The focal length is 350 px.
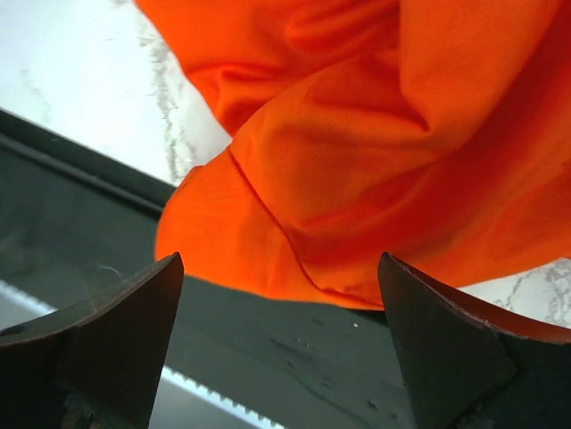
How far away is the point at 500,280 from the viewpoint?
0.646 ft

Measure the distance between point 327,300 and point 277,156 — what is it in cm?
8.3

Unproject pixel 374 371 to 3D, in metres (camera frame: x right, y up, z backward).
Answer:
(0.060, -0.104, -0.231)

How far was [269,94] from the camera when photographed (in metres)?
0.178

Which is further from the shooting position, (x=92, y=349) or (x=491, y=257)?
(x=491, y=257)

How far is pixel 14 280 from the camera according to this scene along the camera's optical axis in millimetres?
290

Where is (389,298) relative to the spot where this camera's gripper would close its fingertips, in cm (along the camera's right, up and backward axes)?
(4.3, -1.2, 1.4)

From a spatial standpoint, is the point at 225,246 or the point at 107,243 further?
the point at 107,243

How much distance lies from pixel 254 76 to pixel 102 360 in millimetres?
147

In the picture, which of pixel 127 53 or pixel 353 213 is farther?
pixel 127 53

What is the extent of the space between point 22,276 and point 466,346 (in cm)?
33.2

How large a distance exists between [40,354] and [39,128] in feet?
0.801

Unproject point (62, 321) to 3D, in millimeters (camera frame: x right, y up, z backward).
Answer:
(-52, -25, -81)

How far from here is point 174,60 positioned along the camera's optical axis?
20.9 cm

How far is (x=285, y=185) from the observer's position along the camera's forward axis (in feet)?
0.513

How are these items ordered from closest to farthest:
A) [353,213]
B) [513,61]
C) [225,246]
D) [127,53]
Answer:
[513,61] < [353,213] < [225,246] < [127,53]

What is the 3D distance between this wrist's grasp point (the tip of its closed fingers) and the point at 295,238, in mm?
29

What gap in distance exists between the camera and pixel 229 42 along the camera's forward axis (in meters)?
0.172

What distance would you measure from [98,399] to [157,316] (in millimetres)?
39

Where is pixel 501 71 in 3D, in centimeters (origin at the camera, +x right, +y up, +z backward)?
(6.6, 4.3, -10.4)

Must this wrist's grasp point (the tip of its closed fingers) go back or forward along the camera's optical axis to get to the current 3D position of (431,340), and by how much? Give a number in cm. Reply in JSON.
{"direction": "back", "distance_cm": 5.2}

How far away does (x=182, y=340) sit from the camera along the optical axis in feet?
0.862

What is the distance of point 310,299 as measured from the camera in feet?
0.617

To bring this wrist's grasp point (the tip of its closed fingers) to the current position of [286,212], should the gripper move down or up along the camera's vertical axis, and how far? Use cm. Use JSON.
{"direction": "up", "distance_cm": 2.2}

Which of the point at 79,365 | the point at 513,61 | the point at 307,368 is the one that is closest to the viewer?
the point at 79,365

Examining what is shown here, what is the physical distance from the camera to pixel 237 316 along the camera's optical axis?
246mm

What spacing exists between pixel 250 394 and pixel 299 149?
0.659 feet
